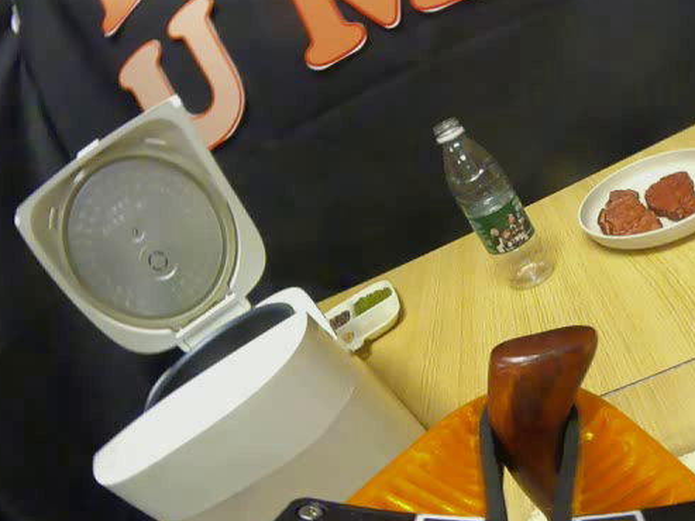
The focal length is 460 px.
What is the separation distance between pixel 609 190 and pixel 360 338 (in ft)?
1.35

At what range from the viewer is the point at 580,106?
0.63 meters

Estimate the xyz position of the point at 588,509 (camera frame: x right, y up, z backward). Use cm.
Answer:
(4.1, -6.1, -7.1)

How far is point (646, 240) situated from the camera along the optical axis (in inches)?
15.17

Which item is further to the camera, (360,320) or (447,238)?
(447,238)

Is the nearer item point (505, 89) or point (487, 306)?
point (487, 306)

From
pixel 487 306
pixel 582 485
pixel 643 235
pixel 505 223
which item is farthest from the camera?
pixel 487 306

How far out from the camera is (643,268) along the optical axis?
1.259ft

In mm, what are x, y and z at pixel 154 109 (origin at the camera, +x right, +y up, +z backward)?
(-203, 148, -395)

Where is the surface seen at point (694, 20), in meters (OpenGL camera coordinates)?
(0.534, 0.449, -0.476)

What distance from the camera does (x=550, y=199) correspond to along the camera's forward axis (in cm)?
67.1

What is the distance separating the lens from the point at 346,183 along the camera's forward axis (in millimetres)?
824

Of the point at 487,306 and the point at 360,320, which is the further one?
the point at 360,320

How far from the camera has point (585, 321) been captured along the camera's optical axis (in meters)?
0.38

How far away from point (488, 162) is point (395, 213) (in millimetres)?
393

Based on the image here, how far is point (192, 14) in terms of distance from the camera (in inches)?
28.73

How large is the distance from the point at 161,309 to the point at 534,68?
2.169 feet

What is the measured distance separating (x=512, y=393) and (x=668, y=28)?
764mm

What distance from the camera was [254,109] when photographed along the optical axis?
797mm

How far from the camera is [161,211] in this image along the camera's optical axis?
0.44 meters

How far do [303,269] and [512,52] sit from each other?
628 mm

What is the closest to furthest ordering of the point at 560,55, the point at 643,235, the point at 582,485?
the point at 582,485
the point at 643,235
the point at 560,55

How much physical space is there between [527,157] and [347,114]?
1.067 feet
